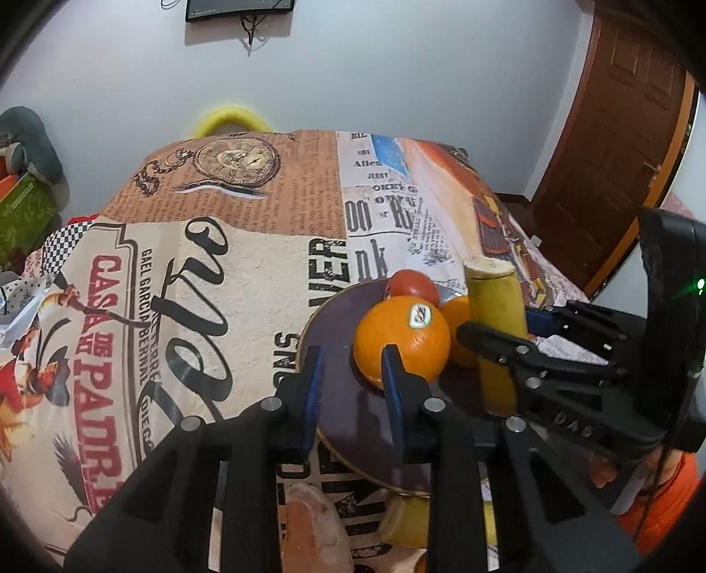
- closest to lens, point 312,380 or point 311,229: Point 312,380
